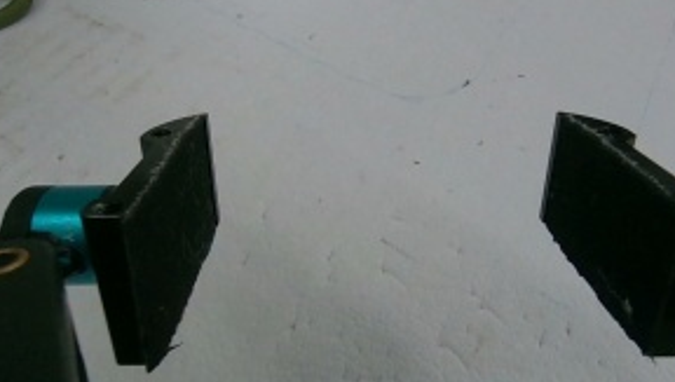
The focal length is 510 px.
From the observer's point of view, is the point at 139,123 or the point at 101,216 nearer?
the point at 101,216

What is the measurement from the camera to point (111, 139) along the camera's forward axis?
198mm

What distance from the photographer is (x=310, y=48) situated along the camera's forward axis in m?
0.233

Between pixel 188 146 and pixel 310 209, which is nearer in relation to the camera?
pixel 188 146

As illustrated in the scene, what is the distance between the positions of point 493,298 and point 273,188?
85mm

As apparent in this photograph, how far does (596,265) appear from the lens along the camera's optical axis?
0.306ft

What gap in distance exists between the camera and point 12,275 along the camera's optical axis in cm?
6.7

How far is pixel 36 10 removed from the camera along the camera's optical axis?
0.240 meters

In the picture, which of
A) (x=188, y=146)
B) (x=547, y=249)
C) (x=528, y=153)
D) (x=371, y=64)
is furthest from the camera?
(x=371, y=64)

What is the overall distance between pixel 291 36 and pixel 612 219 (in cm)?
18.1

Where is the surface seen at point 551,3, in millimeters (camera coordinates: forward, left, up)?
(261, -112, 98)

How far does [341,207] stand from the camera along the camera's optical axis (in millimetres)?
184

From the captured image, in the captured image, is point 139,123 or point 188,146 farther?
point 139,123

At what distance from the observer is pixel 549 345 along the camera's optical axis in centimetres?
15.9

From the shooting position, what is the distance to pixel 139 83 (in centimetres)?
21.5

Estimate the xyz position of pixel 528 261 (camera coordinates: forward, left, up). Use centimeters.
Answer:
(17.5, -6.5, -2.4)

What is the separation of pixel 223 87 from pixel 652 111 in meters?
0.186

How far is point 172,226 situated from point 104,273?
1.7cm

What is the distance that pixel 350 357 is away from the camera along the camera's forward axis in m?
0.154

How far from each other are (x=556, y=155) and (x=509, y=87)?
126 millimetres

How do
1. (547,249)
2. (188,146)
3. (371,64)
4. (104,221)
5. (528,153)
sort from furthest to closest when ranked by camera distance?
(371,64), (528,153), (547,249), (188,146), (104,221)

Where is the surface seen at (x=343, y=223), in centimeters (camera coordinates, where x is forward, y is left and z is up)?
(18.0, -0.2, -1.1)

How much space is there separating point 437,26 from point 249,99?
101 mm
